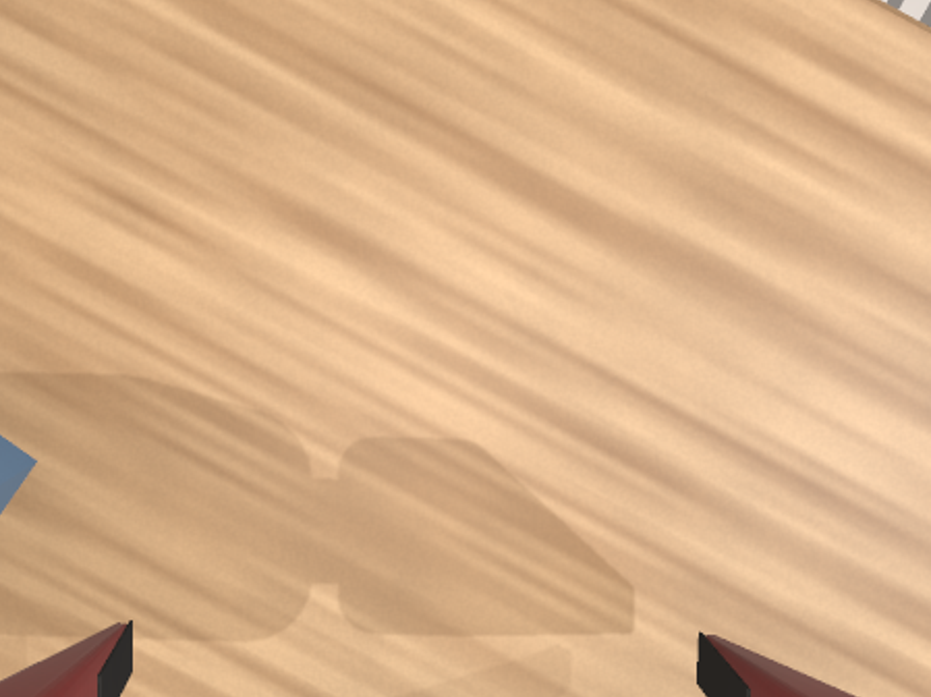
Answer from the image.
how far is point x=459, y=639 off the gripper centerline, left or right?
Right by 0.9 cm.
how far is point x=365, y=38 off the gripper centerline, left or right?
Left by 0.8 cm.
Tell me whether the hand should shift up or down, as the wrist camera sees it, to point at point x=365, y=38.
Up.
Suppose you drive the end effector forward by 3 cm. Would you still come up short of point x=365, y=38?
No.
